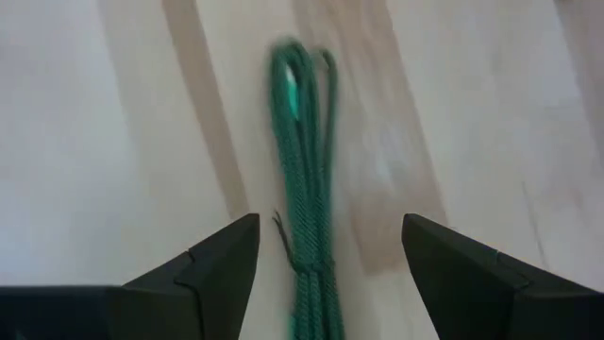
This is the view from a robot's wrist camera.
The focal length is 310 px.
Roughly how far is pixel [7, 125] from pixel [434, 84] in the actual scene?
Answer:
20.0 cm.
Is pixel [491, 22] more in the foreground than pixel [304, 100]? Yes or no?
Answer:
No.
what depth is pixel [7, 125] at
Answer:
13.7 cm.
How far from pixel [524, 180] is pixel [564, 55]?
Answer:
7.0 cm.
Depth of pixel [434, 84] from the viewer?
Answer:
15.2 cm.
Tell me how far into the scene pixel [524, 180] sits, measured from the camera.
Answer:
15.2 cm.
